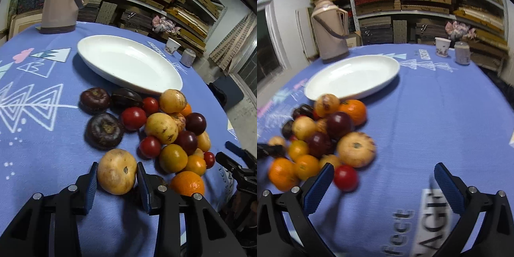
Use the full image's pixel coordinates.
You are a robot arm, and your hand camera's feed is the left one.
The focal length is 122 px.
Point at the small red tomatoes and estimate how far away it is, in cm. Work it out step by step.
Location: (134, 118)
Opposite edges: (125, 109), (141, 126)
Size in pixels = √((141 − 125)² + (126 − 109)²) = 23 px
Physical size ≈ 2.9 cm
Distance = focal length × physical size / size in pixels = 122 × 2.9 / 23 = 15.4 cm
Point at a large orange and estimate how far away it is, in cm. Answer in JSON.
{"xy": [187, 183], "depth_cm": 10.3}
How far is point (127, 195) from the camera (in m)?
0.12
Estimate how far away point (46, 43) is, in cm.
23.5
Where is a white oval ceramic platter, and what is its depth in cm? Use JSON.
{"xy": [129, 61], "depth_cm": 26.2}
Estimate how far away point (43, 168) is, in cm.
10.7
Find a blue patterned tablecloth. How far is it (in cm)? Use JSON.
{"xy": [28, 158], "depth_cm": 10.5}
